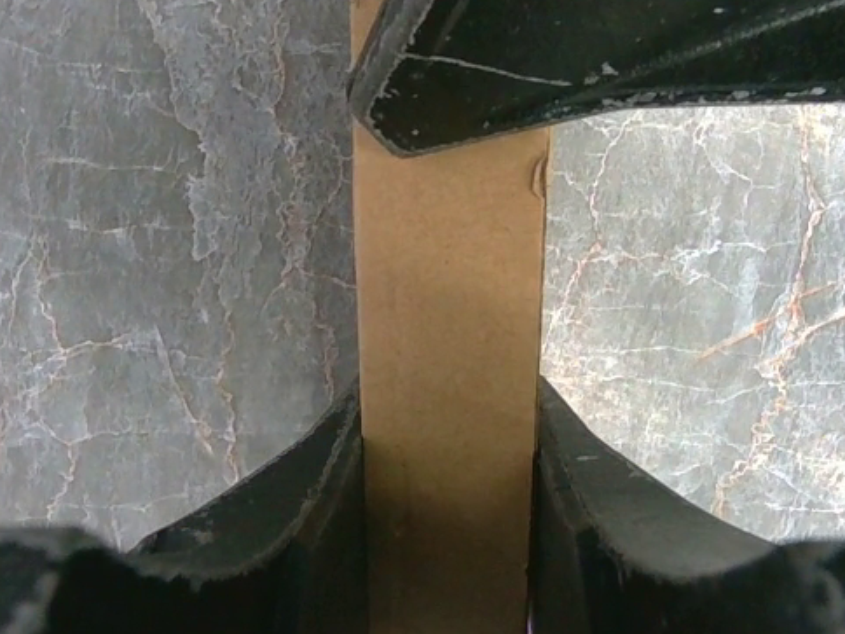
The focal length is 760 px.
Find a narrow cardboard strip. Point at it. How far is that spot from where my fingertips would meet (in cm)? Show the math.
Where the fingertips would meet: at (450, 392), depth ≈ 14.9 cm
Narrow cardboard strip: at (451, 206), depth ≈ 9.7 cm
Ahead = object depth − fingertip depth = 9.7 − 14.9 = -5.2 cm
Right of the fingertips ≈ 0.1 cm
Down from the fingertips ≈ -3.0 cm
Distance = √(ahead² + right² + down²) = √((-5.2)² + 0.1² + (-3.0)²) = 6.0 cm
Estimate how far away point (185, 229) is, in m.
0.179
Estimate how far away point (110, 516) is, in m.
0.198
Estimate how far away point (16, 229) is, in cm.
17.6
